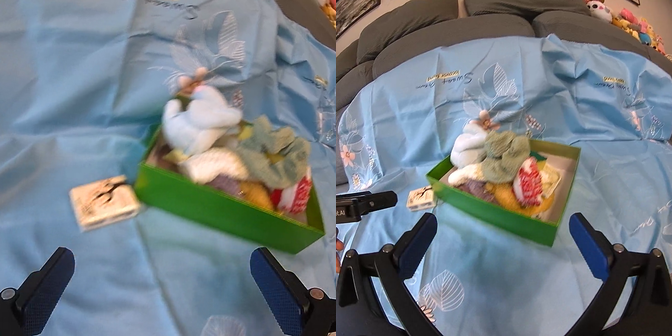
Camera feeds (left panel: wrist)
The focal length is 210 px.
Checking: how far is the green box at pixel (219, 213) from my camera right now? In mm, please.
The green box at pixel (219, 213) sits about 246 mm away.
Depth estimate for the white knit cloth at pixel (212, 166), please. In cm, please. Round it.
Around 24 cm.
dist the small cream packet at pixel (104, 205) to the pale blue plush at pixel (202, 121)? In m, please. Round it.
About 0.15 m.
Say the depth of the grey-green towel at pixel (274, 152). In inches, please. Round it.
Maybe 9 in.
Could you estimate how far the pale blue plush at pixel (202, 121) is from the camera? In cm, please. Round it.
That's 25 cm.
